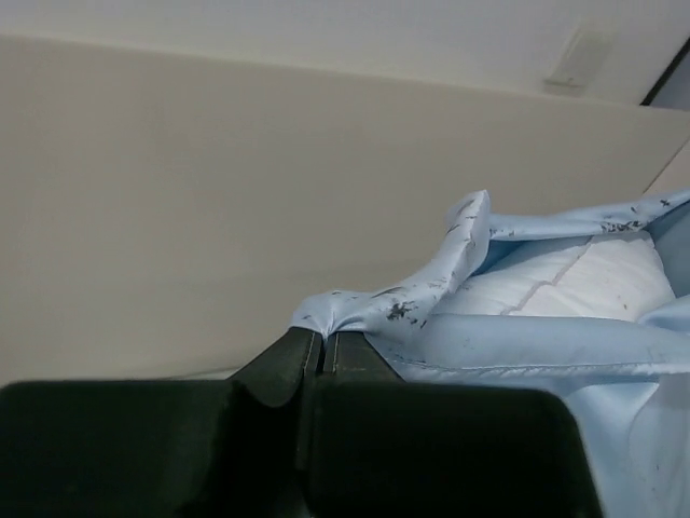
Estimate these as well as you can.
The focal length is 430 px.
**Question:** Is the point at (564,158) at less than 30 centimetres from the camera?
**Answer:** No.

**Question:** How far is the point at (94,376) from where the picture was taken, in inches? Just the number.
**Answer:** 26.3

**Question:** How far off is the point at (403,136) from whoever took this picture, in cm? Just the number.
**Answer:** 54.3

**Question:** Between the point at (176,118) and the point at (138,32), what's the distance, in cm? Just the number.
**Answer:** 8.0

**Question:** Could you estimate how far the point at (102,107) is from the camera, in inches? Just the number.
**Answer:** 15.9

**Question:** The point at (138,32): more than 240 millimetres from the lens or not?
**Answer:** Yes.

